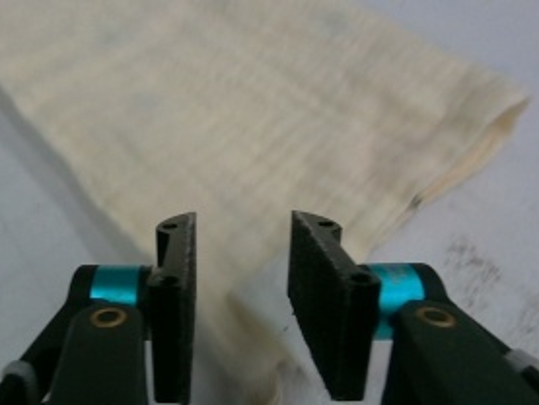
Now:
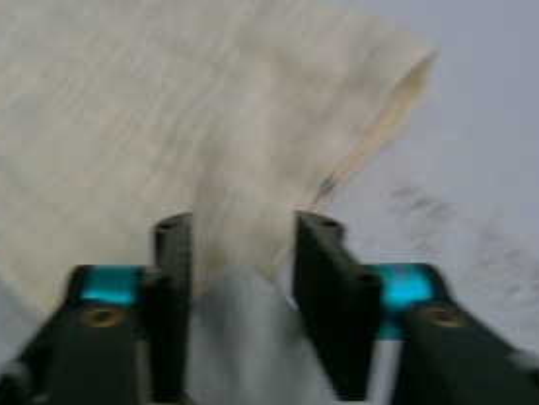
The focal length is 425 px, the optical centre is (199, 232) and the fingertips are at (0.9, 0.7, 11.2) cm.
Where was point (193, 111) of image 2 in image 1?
[300, 129]
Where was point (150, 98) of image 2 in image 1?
[261, 110]
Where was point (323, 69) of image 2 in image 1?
[424, 110]
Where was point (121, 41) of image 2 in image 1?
[240, 59]
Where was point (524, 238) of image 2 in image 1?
out of view
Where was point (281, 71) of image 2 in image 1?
[384, 107]
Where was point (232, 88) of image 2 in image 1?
[339, 116]
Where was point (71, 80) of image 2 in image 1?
[189, 83]
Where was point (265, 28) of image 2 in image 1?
[373, 72]
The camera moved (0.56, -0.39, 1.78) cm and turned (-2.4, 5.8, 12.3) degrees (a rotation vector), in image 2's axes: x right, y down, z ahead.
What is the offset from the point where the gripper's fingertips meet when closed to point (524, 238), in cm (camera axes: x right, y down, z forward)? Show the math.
Same point in image 1: out of view, so can't triangulate
Depth ≈ 12.2 cm
Right of the camera = (x − centre x) × depth ÷ focal length = (524 − 199) × 12.2 ÷ 425 = 9.3 cm
Down from the camera = (y − centre y) × depth ÷ focal length = (238 − 232) × 12.2 ÷ 425 = 0.2 cm
Offset = (right, down, depth) − fingertips = (9.3, 0.2, 12.2) − (0.9, 0.7, 11.2) = (8.4, -0.5, 1.0) cm
Between the fingers? no
